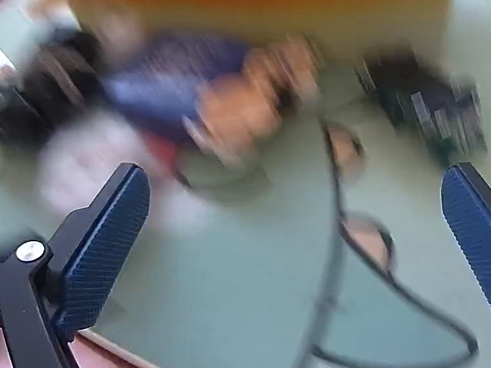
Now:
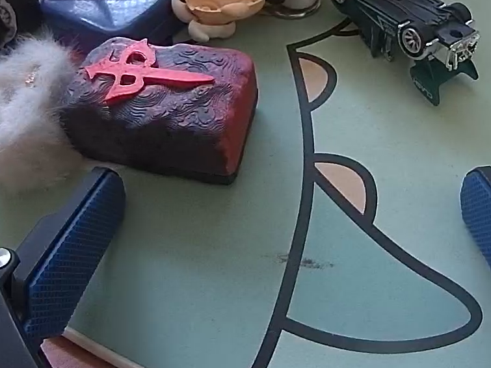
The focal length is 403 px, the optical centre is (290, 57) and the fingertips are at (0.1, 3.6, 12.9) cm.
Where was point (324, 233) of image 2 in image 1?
[349, 282]
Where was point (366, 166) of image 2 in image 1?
[387, 227]
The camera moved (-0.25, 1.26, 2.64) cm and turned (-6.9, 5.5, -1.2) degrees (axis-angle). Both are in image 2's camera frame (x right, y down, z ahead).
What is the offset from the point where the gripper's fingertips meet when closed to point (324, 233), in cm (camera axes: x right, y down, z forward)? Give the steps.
In image 1: (349, 282)
Lens distortion: too large to triangulate
Estimated depth ≈ 11.3 cm
Right of the camera ≈ 1.0 cm
Down from the camera ≈ 5.3 cm
Offset = (right, down, depth) − fingertips = (1.0, 5.3, 11.3) − (0.1, 3.6, 12.9) = (0.9, 1.7, -1.6) cm
Between the fingers? maybe
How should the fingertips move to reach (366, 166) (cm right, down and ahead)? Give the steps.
In image 1: (387, 227)
Lens distortion: too large to triangulate
Estimated depth ≈ 13.1 cm
Right of the camera ≈ 2.6 cm
Down from the camera ≈ 3.7 cm
Offset = (right, down, depth) − fingertips = (2.6, 3.7, 13.1) − (0.1, 3.6, 12.9) = (2.5, 0.1, 0.2) cm
Between the fingers? maybe
